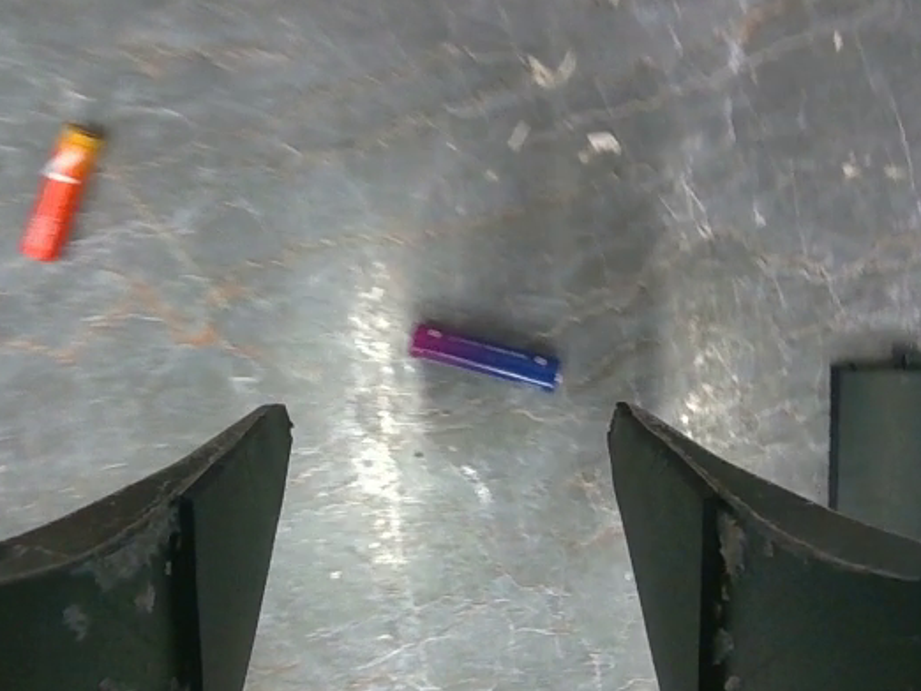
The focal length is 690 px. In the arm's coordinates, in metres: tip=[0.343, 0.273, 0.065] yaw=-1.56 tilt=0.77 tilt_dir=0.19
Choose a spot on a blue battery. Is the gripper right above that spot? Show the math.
Blue battery: at (517, 365)
Spot straight below the gripper: (481, 377)
Error right in the image ≈ 0.011 m
Error up in the image ≈ 0.005 m
Image right, in the arm's axes = (cos(yaw), sin(yaw)) = (cos(-1.56), sin(-1.56)) = (0.011, -1.000)
Image up, in the arm's axes = (-sin(yaw), cos(yaw)) = (1.000, 0.011)
Move = error right × image right + error up × image up = 0.011 × (0.011, -1.000) + 0.005 × (1.000, 0.011) = (0.005, -0.011) m
Target = tip + move = (0.343, 0.273) + (0.005, -0.011) = (0.348, 0.262) m
Length of the move = √(0.005² + (-0.011)²) = 0.012 m
Lined up (within 0.02 m)? 0.012 < 0.02, so yes
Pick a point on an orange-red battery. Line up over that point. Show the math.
Orange-red battery: at (69, 166)
Spot straight below the gripper: (481, 377)
Error right in the image ≈ -0.122 m
Error up in the image ≈ 0.064 m
Image right, in the arm's axes = (cos(yaw), sin(yaw)) = (cos(-1.56), sin(-1.56)) = (0.011, -1.000)
Image up, in the arm's axes = (-sin(yaw), cos(yaw)) = (1.000, 0.011)
Move = error right × image right + error up × image up = -0.122 × (0.011, -1.000) + 0.064 × (1.000, 0.011) = (0.063, 0.123) m
Target = tip + move = (0.343, 0.273) + (0.063, 0.123) = (0.406, 0.396) m
Length of the move = √(0.063² + 0.123²) = 0.138 m
Lined up to begin with (within 0.02 m)? 0.138 ≥ 0.02, so no
